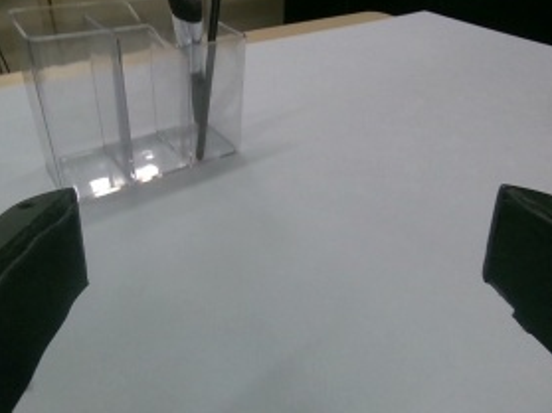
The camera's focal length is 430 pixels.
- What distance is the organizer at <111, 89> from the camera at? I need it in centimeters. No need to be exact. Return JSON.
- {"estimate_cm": 23}
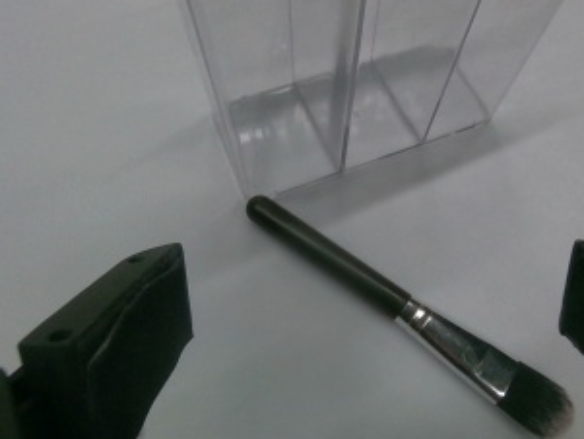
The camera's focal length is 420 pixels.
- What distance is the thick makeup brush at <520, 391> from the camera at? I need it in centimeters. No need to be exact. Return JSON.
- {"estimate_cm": 15}
